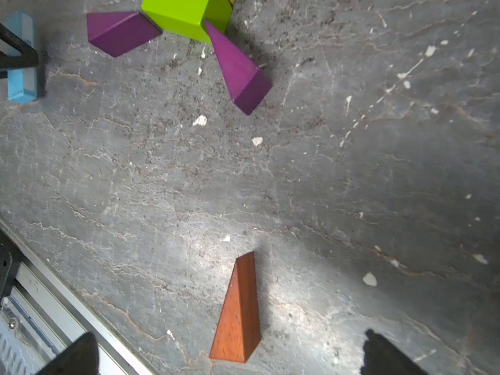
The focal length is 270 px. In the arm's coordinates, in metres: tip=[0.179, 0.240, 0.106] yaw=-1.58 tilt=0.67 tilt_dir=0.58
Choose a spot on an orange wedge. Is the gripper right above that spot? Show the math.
Orange wedge: at (240, 308)
Spot straight below the gripper: (294, 284)
Gap right in the image ≈ -0.027 m
Gap up in the image ≈ -0.010 m
Image right, in the arm's axes = (cos(yaw), sin(yaw)) = (cos(-1.58), sin(-1.58)) = (-0.009, -1.000)
Image up, in the arm's axes = (-sin(yaw), cos(yaw)) = (1.000, -0.009)
Move = gap right * image right + gap up * image up = -0.027 * (-0.009, -1.000) + (-0.010) * (1.000, -0.009) = (-0.010, 0.027) m
Goal = tip + move = (0.179, 0.240) + (-0.010, 0.027) = (0.169, 0.267) m
Length of the move = sqrt((-0.010)^2 + 0.027^2) = 0.029 m
Lined up (within 0.02 m)? 0.029 >= 0.02, so no
